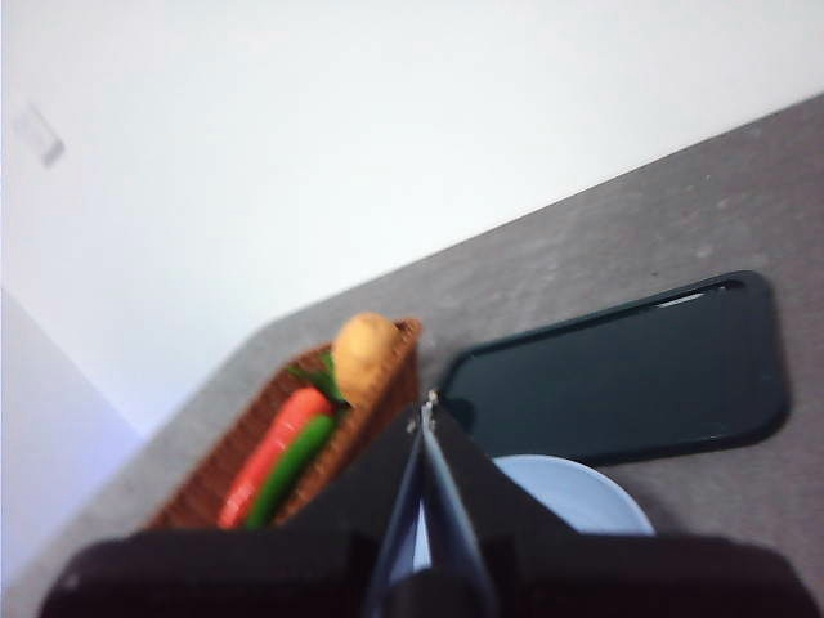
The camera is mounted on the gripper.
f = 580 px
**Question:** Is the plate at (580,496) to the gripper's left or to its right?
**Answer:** right

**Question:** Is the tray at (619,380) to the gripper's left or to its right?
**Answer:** right

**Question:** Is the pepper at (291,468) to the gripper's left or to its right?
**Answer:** left

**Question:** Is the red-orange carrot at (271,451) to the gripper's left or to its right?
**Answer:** left

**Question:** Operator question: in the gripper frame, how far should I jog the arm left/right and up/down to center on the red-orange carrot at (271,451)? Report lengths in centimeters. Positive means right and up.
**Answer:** -13.3, -23.2

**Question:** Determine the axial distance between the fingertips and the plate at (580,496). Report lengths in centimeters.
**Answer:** 15.0

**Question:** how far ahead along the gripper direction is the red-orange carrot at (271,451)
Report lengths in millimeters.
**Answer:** 327

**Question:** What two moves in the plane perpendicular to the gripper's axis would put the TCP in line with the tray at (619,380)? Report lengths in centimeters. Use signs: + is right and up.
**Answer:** 13.1, -11.3

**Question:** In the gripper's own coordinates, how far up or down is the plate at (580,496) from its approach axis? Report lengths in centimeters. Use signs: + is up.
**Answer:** -13.6

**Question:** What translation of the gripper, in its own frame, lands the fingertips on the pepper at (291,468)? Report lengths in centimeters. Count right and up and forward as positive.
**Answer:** -10.7, -22.2, 29.0

